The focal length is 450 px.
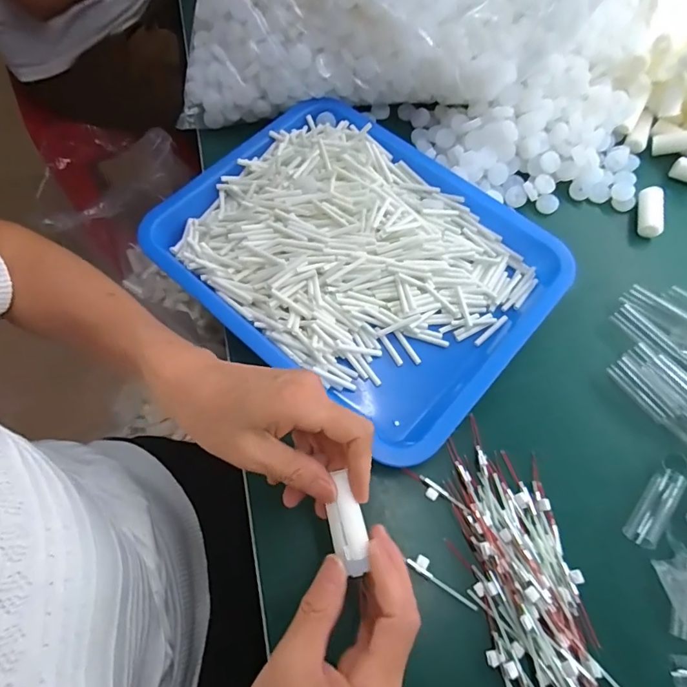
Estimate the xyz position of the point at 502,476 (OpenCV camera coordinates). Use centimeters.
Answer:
(12.4, 10.3, 34.9)

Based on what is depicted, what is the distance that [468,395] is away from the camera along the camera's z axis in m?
0.348

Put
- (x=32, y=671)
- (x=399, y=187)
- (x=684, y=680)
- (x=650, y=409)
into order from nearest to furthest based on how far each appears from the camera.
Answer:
(x=32, y=671)
(x=684, y=680)
(x=650, y=409)
(x=399, y=187)

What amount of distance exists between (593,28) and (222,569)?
66.4 centimetres

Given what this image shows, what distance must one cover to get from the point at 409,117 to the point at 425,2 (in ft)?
0.374

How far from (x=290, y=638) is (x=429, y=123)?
49.7 centimetres

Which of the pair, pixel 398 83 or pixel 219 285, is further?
pixel 398 83

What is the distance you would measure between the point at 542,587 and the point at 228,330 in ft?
0.983

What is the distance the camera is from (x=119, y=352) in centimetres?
28.3

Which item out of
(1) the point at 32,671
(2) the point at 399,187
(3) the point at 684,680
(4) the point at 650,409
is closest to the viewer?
(1) the point at 32,671

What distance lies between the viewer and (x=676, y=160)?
47.4 centimetres

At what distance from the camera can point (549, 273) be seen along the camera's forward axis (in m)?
0.407

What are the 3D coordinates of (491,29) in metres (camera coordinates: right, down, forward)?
(0.145, -0.308, 0.440)

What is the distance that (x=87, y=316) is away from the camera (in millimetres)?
295

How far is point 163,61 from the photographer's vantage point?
787mm

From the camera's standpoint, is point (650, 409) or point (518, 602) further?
point (650, 409)

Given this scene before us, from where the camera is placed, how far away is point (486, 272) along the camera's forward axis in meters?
0.420

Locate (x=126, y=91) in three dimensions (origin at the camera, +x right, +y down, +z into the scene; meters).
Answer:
(-0.390, -0.452, 0.804)

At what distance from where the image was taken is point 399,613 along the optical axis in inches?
9.13

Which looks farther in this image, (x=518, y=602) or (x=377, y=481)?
(x=377, y=481)

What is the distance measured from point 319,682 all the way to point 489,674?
141 mm

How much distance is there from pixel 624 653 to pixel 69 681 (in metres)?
0.352

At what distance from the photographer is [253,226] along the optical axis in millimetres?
407
